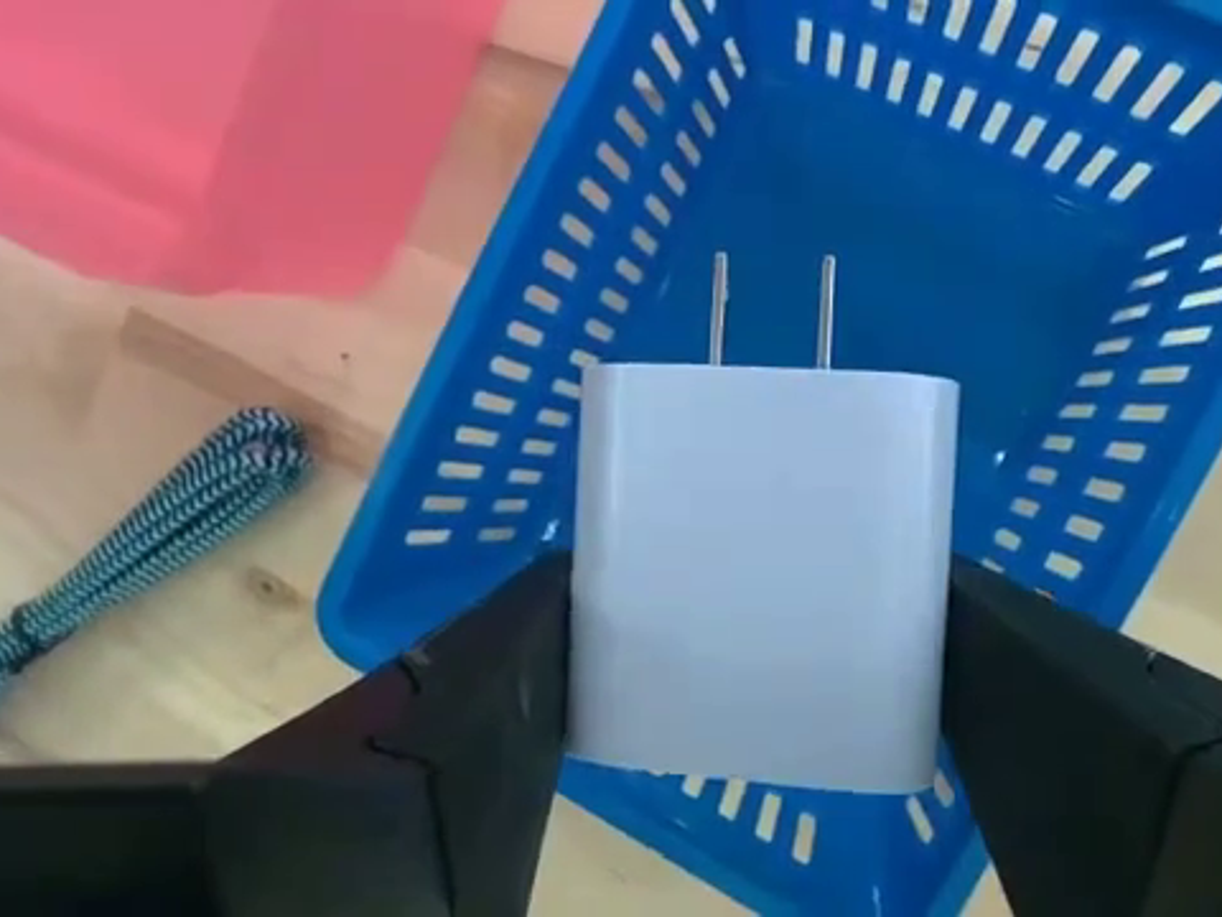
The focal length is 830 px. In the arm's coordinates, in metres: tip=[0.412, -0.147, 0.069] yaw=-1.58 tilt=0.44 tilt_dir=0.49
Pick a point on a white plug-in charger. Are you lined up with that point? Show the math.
White plug-in charger: pixel (767, 475)
Where the gripper would land: (765, 593)
Offset right in the image ≈ 0.003 m
Offset up in the image ≈ 0.015 m
Image right, in the arm's axes = (cos(yaw), sin(yaw)) = (cos(-1.58), sin(-1.58)) = (-0.009, -1.000)
Image up, in the arm's axes = (-sin(yaw), cos(yaw)) = (1.000, -0.009)
Move = offset right * image right + offset up * image up = 0.003 * (-0.009, -1.000) + 0.015 * (1.000, -0.009) = (0.015, -0.003) m
Target = tip + move = (0.412, -0.147) + (0.015, -0.003) = (0.427, -0.150) m
Distance to move = sqrt(0.015^2 + (-0.003)^2) = 0.015 m
Lined up (within 0.02 m)? 0.015 < 0.02, so yes
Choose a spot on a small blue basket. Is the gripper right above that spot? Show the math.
Small blue basket: pixel (1073, 169)
Where the gripper would land: (765, 593)
Offset right in the image ≈ 0.052 m
Offset up in the image ≈ 0.075 m
Image right, in the arm's axes = (cos(yaw), sin(yaw)) = (cos(-1.58), sin(-1.58)) = (-0.009, -1.000)
Image up, in the arm's axes = (-sin(yaw), cos(yaw)) = (1.000, -0.009)
Move = offset right * image right + offset up * image up = 0.052 * (-0.009, -1.000) + 0.075 * (1.000, -0.009) = (0.075, -0.053) m
Target = tip + move = (0.412, -0.147) + (0.075, -0.053) = (0.487, -0.200) m
Distance to move = sqrt(0.075^2 + (-0.053)^2) = 0.092 m
Lined up (within 0.02 m)? 0.092 >= 0.02, so no
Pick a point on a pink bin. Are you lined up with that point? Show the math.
Pink bin: pixel (189, 141)
Where the gripper would land: (765, 593)
Offset right in the image ≈ -0.154 m
Offset up in the image ≈ 0.099 m
Image right, in the arm's axes = (cos(yaw), sin(yaw)) = (cos(-1.58), sin(-1.58)) = (-0.009, -1.000)
Image up, in the arm's axes = (-sin(yaw), cos(yaw)) = (1.000, -0.009)
Move = offset right * image right + offset up * image up = -0.154 * (-0.009, -1.000) + 0.099 * (1.000, -0.009) = (0.100, 0.153) m
Target = tip + move = (0.412, -0.147) + (0.100, 0.153) = (0.512, 0.006) m
Distance to move = sqrt(0.100^2 + 0.153^2) = 0.183 m
Lined up (within 0.02 m)? 0.183 >= 0.02, so no
